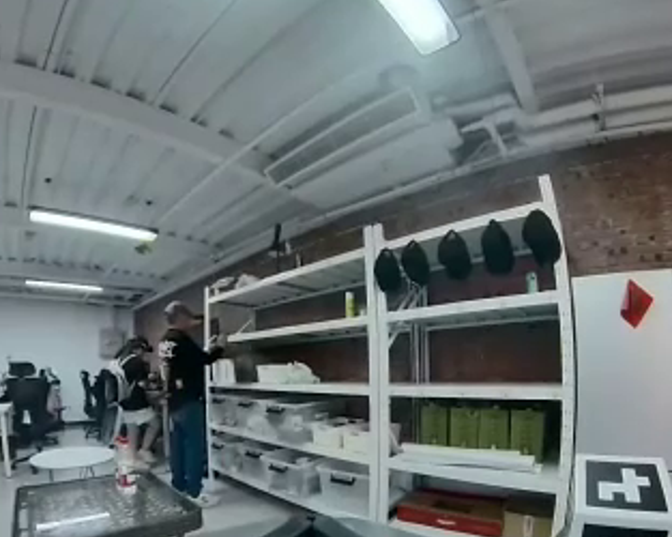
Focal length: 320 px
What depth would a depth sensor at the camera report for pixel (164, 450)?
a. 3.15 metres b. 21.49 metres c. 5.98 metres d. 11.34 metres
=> a.
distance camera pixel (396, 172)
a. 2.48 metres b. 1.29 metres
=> a.
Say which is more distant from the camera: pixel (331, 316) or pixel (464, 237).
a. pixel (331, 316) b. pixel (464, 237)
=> a.
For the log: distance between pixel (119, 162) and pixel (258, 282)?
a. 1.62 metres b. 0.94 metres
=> a.
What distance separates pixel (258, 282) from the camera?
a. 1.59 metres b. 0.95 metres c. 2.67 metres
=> c.
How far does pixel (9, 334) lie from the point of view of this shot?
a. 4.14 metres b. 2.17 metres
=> a.
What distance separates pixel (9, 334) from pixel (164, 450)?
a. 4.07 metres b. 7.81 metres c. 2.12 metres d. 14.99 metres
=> a.
